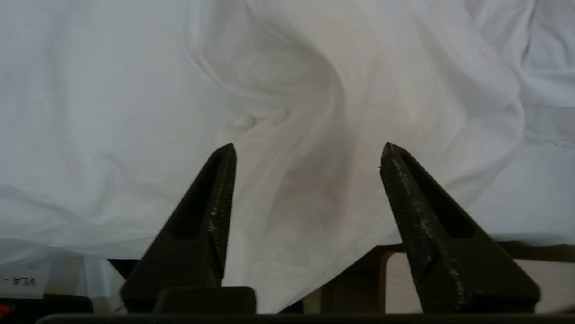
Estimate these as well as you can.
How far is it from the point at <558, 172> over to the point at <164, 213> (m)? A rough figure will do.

0.53 meters

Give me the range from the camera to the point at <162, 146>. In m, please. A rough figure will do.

0.26 meters

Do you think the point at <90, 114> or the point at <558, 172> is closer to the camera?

the point at <90, 114>

